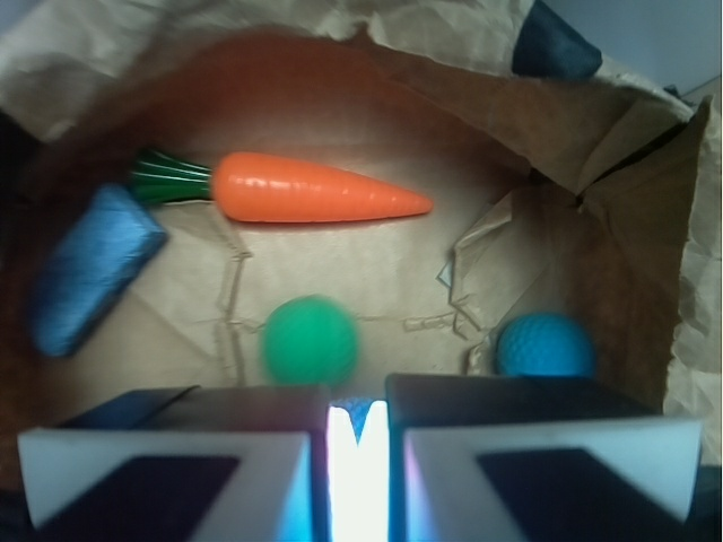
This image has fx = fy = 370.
* **farther object (the spot at pixel (140, 235) | the spot at pixel (515, 86)):** spot at pixel (140, 235)
* **the spot at pixel (175, 227) vs the spot at pixel (664, 267) nearer:** spot at pixel (664, 267)
* **straight-line distance the spot at pixel (175, 227) to the spot at pixel (664, 267) (centimetres):** 17.9
* **depth of the spot at pixel (491, 259) (centimetres):** 18.0
* **distance the spot at pixel (201, 335) to the spot at pixel (185, 237) (centimetres):** 4.5
